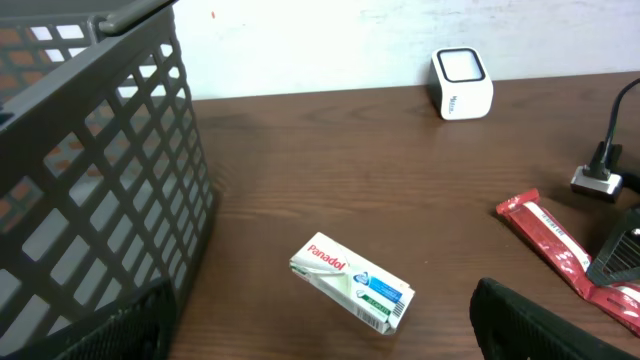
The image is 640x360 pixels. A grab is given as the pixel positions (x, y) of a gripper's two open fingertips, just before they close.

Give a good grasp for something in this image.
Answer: [[334, 315], [365, 256]]

